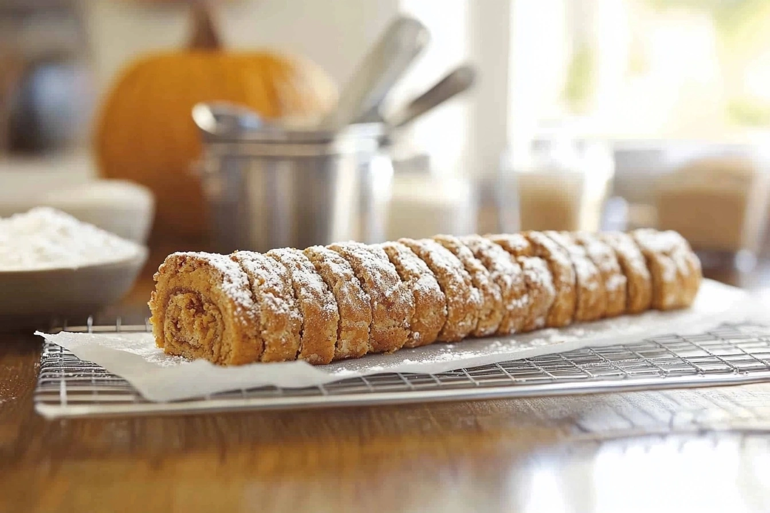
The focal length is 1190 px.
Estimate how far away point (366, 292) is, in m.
0.629
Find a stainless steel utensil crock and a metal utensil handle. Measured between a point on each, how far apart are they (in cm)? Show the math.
Stainless steel utensil crock: at (290, 182), depth ≈ 86.7 cm
Metal utensil handle: at (378, 72), depth ≈ 84.3 cm
Difference in the image plane ≈ 10.0 cm
Depth difference = 86.7 − 84.3 = 2.4 cm
Straight-line distance = √(difference in the image plane² + depth difference²) = √(10.0² + 2.4²) = 10.3 cm
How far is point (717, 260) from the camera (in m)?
0.980
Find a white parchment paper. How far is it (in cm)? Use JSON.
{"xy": [419, 360], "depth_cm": 62.9}
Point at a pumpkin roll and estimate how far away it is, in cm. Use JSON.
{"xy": [310, 306], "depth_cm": 60.6}
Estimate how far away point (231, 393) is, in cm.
56.9
